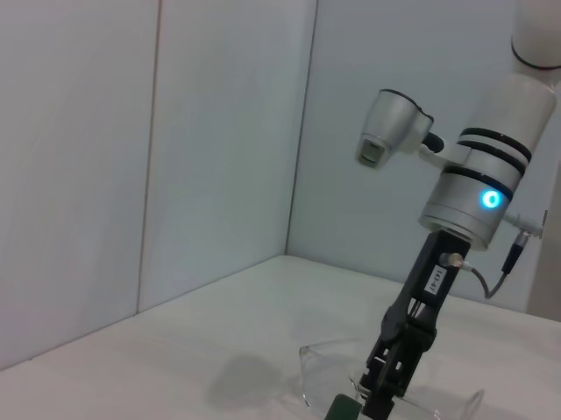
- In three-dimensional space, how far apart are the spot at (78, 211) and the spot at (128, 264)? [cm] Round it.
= 10
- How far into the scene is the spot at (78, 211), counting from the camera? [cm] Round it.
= 50
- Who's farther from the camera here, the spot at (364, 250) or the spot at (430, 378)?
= spot at (364, 250)
